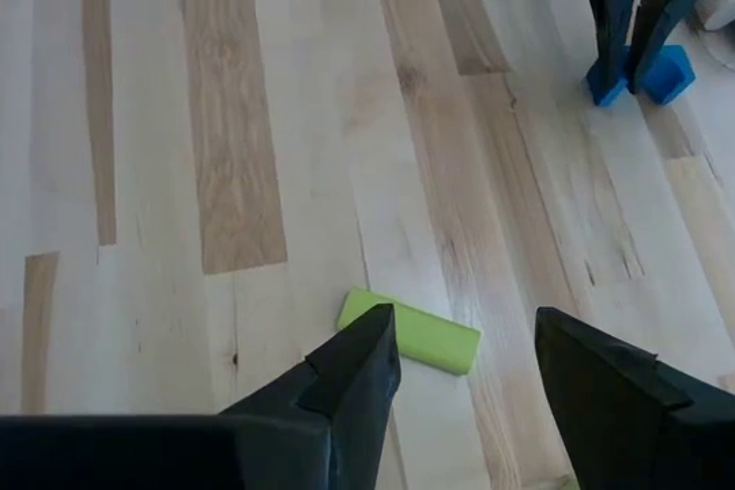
### On which side, left or right, of the fingers is the blue block @ x=668, y=76?
right

### find the forward offset of the blue block @ x=668, y=76 from the fingertips along the gripper's pointing direction
about 238 mm

### Which direction along the image's vertical axis must the gripper shift to point at the blue block @ x=668, y=76?
up

